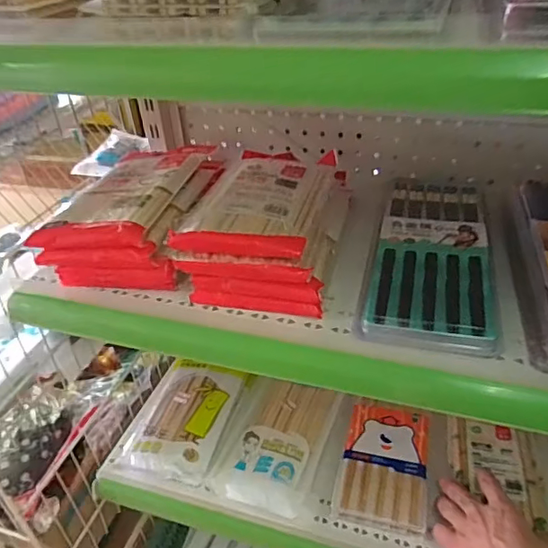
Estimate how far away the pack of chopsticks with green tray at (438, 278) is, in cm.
50.6
